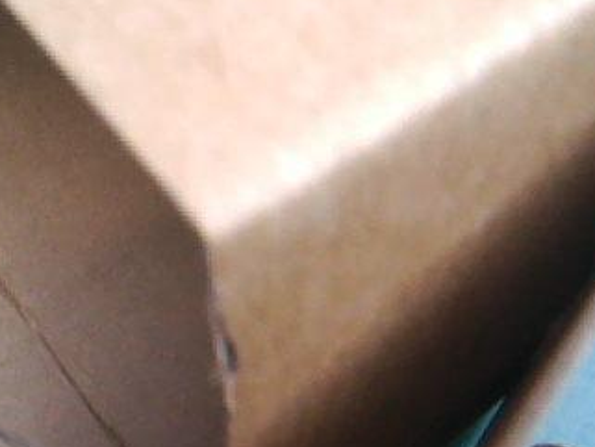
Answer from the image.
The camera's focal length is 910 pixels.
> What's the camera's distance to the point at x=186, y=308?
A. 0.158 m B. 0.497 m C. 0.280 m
C.
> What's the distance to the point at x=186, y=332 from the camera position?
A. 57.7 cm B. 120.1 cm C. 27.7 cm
C.
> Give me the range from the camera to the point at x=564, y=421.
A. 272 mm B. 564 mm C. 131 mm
A.
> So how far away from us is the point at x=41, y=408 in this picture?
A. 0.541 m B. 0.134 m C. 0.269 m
C.
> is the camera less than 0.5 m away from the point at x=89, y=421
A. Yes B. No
A.
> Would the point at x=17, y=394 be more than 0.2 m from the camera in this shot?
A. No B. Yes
B.
